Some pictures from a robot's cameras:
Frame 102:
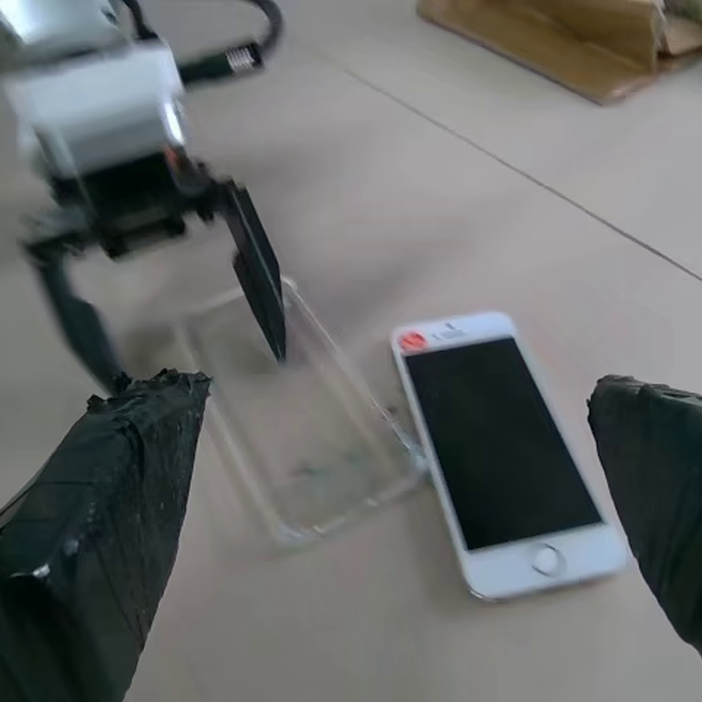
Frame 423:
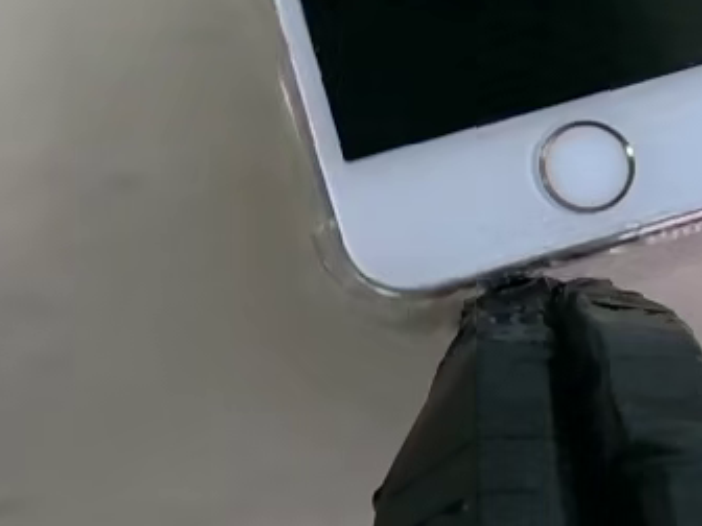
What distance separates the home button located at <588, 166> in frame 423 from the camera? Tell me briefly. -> Maybe 9.8 centimeters.
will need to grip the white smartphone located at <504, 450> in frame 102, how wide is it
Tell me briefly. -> Close to 5.3 centimeters.
